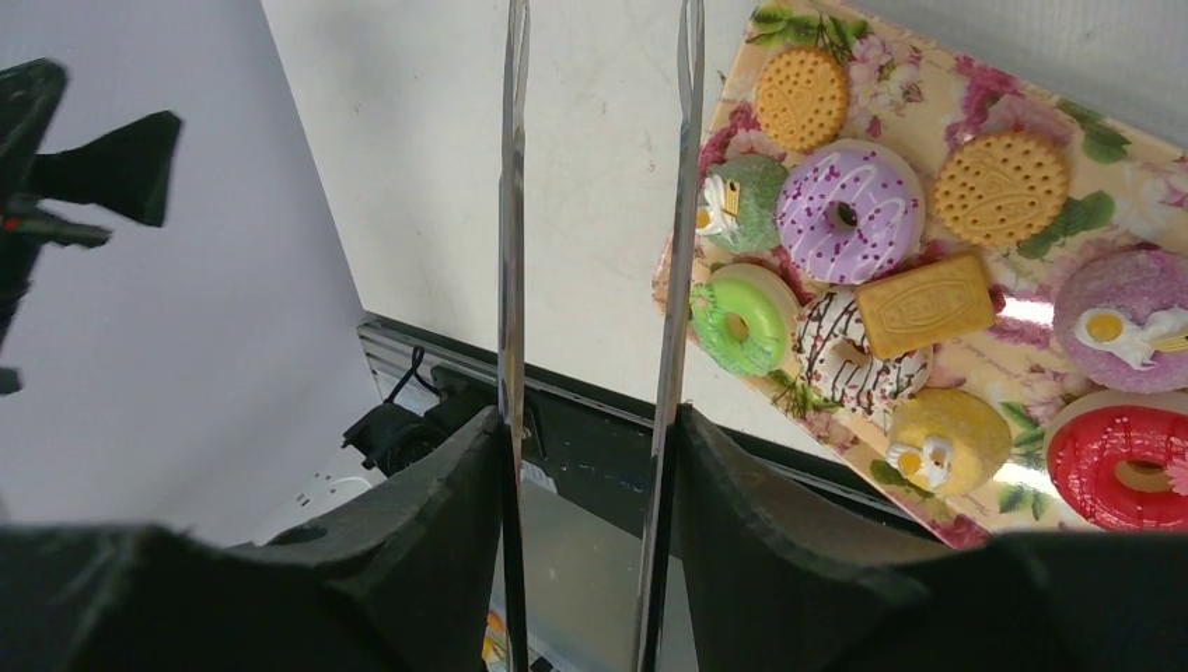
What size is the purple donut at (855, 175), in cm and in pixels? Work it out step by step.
Physical span ≈ 6.4 cm
Edge pixels: (819, 150), (879, 271)
Apparent span = √((879 - 819)² + (271 - 150)²) = 135 px
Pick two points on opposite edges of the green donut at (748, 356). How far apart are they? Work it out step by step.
Physical span ≈ 5.8 cm
Edge pixels: (740, 280), (740, 374)
Apparent span = 374 - 280 = 94 px
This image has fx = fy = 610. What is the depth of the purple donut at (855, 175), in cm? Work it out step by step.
Distance = focal length × physical span / apparent span = 610 × 6.4 / 135 = 28.9 cm
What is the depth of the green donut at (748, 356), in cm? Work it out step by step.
Distance = focal length × physical span / apparent span = 610 × 5.8 / 94 = 37.6 cm
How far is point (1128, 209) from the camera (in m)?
0.236
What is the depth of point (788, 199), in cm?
29.7
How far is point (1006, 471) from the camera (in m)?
0.310
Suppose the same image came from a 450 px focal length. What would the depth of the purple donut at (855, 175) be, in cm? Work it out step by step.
Distance = focal length × physical span / apparent span = 450 × 6.4 / 135 = 21.3 cm
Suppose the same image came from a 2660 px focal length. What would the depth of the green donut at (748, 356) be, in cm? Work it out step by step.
Distance = focal length × physical span / apparent span = 2660 × 5.8 / 94 = 164.1 cm
